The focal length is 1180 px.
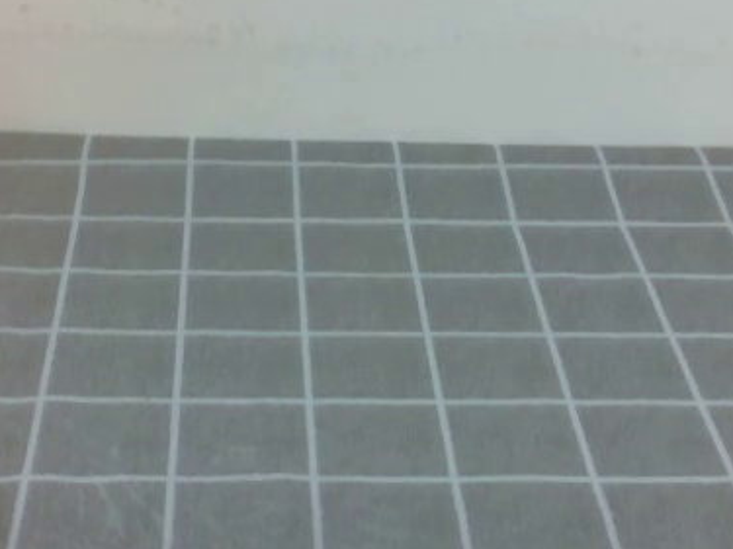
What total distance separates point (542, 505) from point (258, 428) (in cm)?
10.3

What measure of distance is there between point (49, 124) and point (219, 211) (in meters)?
0.106

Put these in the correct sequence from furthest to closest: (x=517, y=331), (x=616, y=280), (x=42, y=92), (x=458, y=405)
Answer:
(x=42, y=92) > (x=616, y=280) > (x=517, y=331) > (x=458, y=405)

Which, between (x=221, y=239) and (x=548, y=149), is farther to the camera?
(x=548, y=149)

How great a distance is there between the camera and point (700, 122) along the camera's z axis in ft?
1.974

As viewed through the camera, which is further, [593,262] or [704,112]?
[704,112]

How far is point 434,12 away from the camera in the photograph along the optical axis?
1.822ft

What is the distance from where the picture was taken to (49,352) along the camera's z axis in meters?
0.447

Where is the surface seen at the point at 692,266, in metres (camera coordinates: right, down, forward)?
(0.143, -0.003, 0.531)

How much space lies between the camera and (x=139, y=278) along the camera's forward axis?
490 millimetres

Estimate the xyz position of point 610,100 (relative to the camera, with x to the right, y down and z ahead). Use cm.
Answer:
(11.8, -8.3, 59.0)

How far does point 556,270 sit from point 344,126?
135 millimetres

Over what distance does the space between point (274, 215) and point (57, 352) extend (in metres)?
0.129

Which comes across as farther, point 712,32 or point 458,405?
point 712,32

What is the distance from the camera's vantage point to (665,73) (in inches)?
22.98

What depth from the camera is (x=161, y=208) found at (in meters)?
0.532

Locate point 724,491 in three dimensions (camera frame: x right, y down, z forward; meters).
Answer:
(0.126, 0.077, 0.423)

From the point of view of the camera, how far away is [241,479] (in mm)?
403

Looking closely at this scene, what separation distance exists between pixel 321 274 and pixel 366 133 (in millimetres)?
114

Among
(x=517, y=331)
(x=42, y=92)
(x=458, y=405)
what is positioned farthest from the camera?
(x=42, y=92)

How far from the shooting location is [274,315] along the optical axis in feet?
1.566

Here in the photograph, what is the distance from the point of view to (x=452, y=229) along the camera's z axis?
53.7cm

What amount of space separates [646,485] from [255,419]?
0.141 meters
